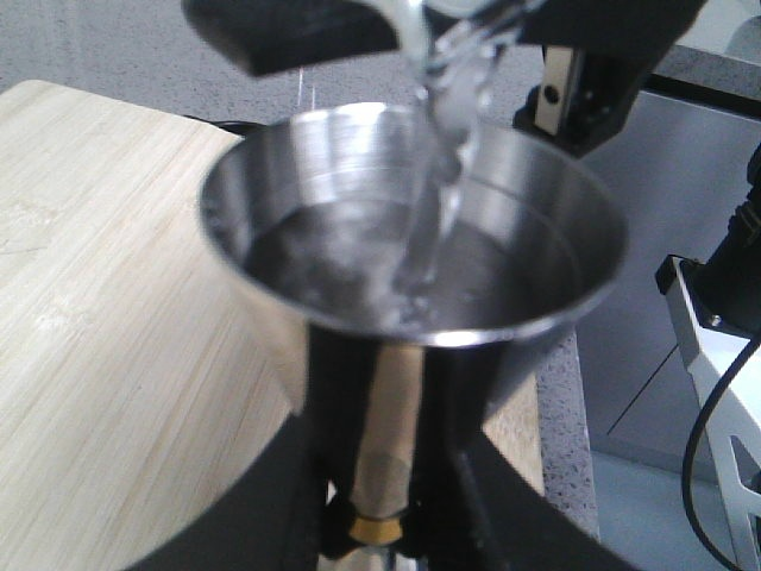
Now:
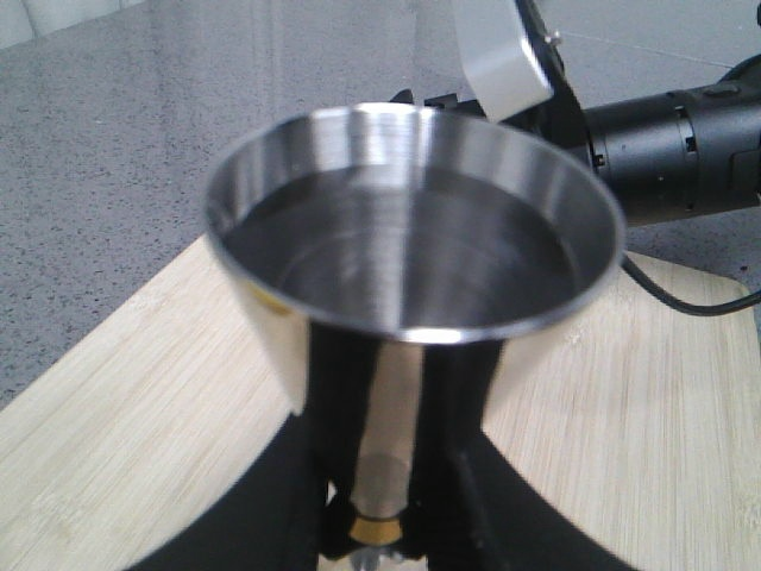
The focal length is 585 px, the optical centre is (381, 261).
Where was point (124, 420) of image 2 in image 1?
out of view
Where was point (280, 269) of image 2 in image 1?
moved
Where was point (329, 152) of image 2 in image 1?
moved
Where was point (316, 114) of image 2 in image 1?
moved
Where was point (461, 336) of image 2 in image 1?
moved
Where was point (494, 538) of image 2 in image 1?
on the gripper
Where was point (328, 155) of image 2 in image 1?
moved
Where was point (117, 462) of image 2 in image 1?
out of view
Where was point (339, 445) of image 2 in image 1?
on the gripper
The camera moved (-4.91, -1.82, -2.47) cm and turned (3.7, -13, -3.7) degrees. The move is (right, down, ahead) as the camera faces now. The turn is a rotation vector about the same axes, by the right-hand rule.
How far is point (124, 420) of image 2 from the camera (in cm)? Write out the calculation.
Match in image 1: out of view, so can't triangulate
Estimated depth ≈ 22.1 cm
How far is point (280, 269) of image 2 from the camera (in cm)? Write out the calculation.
Match in image 1: it moved, so can't triangulate
Estimated depth ≈ 8.9 cm
